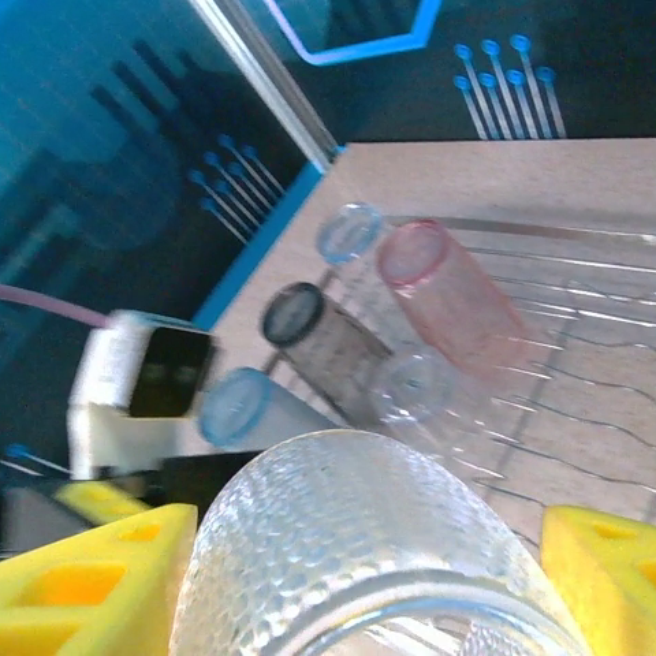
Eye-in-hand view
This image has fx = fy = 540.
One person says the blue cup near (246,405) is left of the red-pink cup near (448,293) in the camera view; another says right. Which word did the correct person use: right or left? left
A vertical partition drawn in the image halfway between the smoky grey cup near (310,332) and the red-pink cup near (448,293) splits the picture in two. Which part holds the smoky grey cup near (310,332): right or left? left
